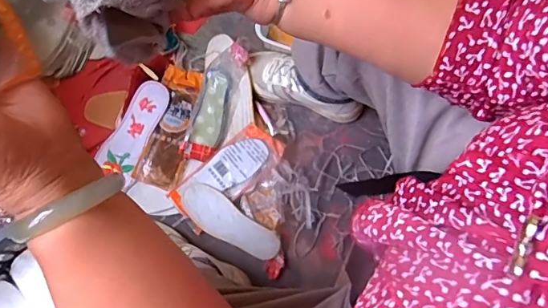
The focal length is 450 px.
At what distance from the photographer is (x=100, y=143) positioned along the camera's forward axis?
0.819 meters

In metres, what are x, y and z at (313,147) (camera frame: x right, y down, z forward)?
(0.068, -0.015, 0.861)

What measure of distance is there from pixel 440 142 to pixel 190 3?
0.894ft

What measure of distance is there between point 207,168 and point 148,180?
4.12 inches

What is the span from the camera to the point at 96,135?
0.816 metres

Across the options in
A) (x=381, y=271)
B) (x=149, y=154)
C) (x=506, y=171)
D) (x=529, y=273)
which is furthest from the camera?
(x=149, y=154)

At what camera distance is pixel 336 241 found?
0.821 metres

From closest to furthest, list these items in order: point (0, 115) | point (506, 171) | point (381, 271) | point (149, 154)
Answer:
1. point (0, 115)
2. point (506, 171)
3. point (381, 271)
4. point (149, 154)

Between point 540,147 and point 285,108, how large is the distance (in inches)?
24.07

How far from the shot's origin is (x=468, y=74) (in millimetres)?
346

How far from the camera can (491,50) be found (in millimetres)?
333

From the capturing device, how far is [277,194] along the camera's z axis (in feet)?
2.674

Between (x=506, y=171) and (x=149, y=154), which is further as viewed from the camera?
(x=149, y=154)

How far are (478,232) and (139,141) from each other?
2.104 ft

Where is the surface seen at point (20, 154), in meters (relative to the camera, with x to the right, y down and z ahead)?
(-0.144, 0.001, 0.241)

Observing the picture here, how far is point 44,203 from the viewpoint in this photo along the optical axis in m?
0.255

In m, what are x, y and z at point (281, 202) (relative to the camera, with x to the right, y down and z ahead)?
(0.007, 0.082, 0.812)

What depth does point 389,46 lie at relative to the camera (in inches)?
13.66

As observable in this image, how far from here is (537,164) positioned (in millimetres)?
266

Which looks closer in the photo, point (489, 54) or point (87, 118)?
point (489, 54)

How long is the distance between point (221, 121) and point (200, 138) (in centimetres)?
5.0

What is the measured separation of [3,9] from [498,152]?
31.5 centimetres

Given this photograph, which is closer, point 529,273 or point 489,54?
point 529,273
